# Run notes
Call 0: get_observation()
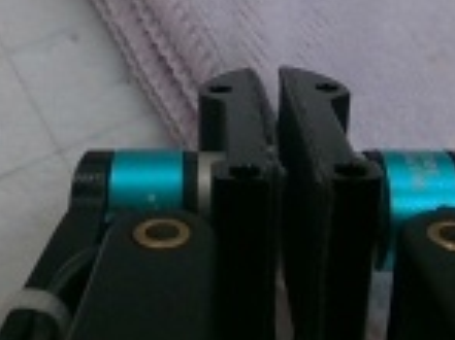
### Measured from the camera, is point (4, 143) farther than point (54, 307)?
Yes

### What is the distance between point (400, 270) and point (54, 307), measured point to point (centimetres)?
3.6

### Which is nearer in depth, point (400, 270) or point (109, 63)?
point (400, 270)

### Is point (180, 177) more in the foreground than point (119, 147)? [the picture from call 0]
Yes

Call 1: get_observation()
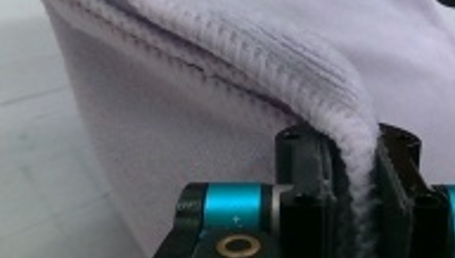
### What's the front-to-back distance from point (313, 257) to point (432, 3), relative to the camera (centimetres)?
31.0

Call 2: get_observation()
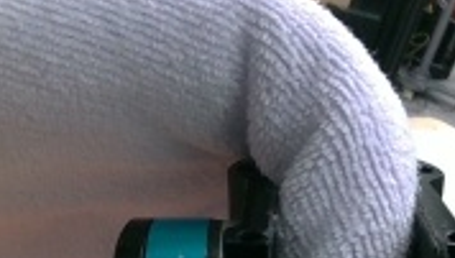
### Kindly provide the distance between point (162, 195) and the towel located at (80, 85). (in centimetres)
2.6

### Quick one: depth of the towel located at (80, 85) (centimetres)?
9.2

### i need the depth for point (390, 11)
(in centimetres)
159.1

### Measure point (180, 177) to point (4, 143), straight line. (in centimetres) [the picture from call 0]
4.9

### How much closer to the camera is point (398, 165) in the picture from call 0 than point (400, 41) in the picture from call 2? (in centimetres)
151.6

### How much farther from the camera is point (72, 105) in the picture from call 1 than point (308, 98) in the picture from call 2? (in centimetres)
14.3

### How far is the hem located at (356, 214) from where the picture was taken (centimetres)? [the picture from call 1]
8.8

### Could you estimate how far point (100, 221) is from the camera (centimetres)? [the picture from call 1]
19.5

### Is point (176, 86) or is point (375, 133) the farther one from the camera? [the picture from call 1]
point (176, 86)

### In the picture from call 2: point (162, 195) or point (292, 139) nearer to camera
point (292, 139)

